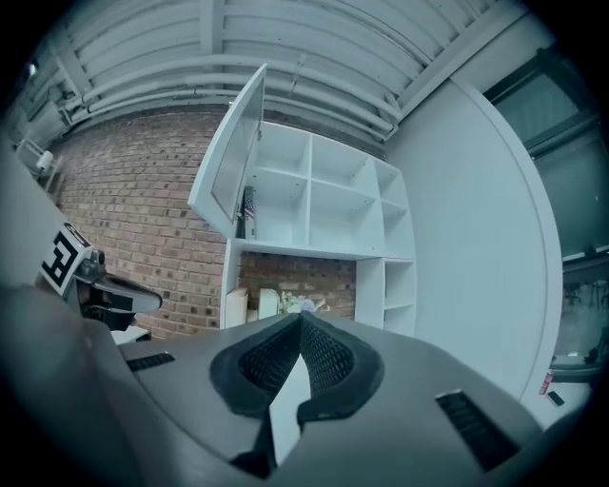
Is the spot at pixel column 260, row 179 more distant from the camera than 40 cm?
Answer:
yes
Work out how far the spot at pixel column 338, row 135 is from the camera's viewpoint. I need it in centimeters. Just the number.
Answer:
121.0
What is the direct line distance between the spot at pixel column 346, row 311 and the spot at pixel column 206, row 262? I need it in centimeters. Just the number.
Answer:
90.3
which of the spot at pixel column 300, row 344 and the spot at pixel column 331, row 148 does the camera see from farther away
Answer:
spot at pixel column 331, row 148
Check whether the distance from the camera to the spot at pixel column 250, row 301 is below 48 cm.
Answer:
no
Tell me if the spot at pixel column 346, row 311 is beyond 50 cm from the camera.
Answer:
yes
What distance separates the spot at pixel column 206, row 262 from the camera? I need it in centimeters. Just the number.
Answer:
69.6
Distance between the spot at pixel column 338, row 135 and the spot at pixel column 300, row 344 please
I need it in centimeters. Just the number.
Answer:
161.6
